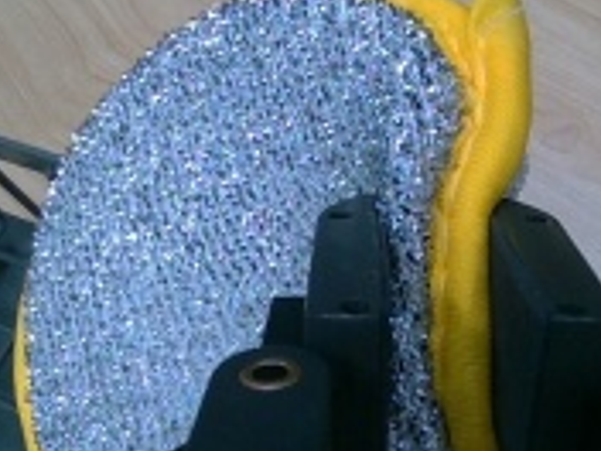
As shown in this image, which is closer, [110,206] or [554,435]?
[554,435]

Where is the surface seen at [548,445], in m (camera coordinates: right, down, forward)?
(0.026, 0.023, 0.075)

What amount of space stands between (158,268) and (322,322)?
53 millimetres

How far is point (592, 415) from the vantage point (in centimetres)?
7.3

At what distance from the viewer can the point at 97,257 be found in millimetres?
132

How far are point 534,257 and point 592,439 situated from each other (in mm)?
21

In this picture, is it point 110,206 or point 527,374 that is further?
point 110,206

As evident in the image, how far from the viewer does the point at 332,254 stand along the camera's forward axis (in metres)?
0.087

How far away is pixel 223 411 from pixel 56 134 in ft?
0.927

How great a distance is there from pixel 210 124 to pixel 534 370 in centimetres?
6.8

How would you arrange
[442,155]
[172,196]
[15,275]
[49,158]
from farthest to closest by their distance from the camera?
[15,275] > [49,158] > [172,196] > [442,155]

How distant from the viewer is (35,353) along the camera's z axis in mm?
138

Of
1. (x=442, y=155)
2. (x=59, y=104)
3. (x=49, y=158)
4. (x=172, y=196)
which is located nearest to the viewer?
(x=442, y=155)

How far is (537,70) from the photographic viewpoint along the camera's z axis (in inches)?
11.24

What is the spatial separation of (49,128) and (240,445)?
0.960ft

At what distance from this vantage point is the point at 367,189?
0.100 m

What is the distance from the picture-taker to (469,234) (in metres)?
0.093

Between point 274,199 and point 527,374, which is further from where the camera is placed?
point 274,199

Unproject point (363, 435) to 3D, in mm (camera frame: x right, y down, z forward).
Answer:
(7, 22, 77)

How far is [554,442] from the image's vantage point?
7.5 cm

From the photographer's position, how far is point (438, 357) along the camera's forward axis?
0.090 metres

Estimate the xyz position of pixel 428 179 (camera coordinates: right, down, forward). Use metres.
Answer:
(0.017, -0.006, 0.095)

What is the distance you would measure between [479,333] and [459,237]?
0.040 feet
